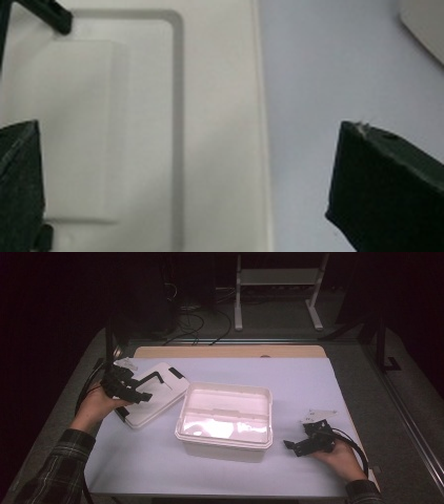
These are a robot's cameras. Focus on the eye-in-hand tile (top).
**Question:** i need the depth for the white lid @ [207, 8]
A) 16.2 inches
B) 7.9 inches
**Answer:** B

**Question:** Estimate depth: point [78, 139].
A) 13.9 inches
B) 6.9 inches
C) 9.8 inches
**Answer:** B

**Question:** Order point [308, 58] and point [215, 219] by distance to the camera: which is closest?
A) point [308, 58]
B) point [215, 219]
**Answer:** B

